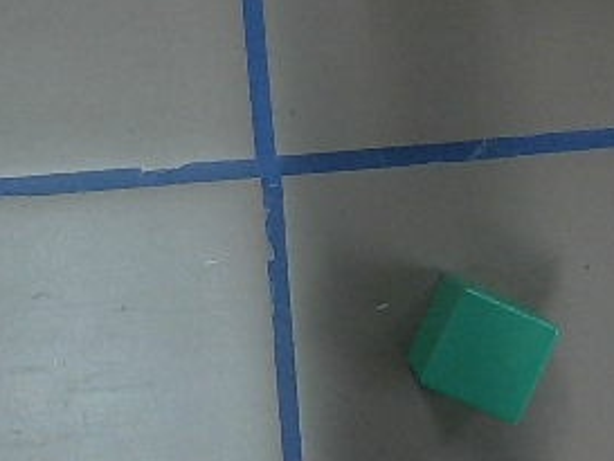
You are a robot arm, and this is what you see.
Give me the range from the camera to the spot at (556, 82).
A: 290 mm
B: 911 mm
C: 514 mm
C
Depth to the spot at (131, 111), please.
A: 504 mm
B: 1802 mm
C: 952 mm
D: 266 mm
A
Range to the spot at (39, 311)?
A: 242 mm
B: 114 mm
C: 513 mm
C
How far is the spot at (462, 313) from me, looking through this camera?
A: 137 mm
B: 74 mm
C: 254 mm
D: 471 mm
D
